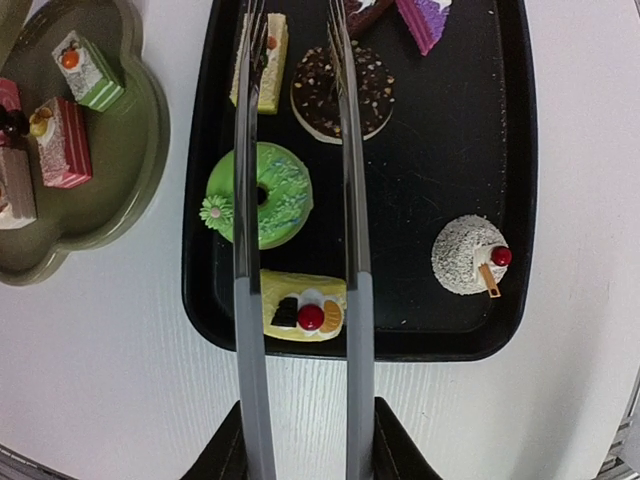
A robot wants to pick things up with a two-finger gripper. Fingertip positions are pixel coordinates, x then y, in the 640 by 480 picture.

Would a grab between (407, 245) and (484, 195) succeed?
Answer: No

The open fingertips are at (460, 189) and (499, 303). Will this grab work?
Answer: Yes

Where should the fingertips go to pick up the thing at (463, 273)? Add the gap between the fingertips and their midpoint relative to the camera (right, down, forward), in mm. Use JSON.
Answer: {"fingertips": [[453, 307], [480, 202]], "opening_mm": 75, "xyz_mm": [106, 10, 220]}

